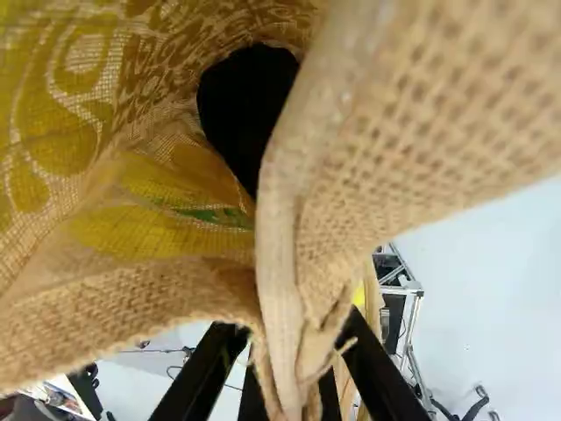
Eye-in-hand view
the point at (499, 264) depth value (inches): 43.6
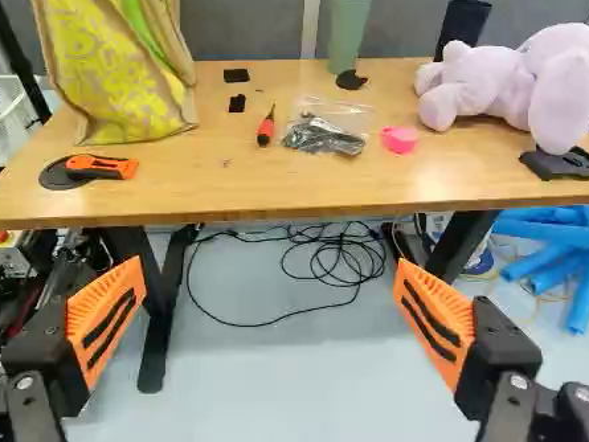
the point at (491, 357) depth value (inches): 4.7
